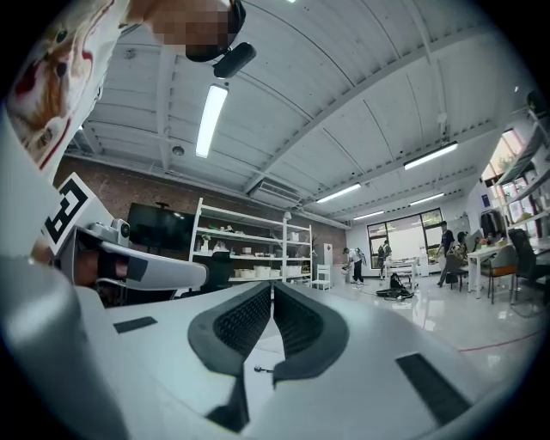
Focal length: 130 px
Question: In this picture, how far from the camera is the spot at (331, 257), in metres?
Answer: ~4.35m.

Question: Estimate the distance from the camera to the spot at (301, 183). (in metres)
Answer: ~3.50m.

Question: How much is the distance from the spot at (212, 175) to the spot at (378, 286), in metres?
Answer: ~6.11m.

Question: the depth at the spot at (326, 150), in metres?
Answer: ~2.32m.

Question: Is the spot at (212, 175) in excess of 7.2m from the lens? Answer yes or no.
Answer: No.

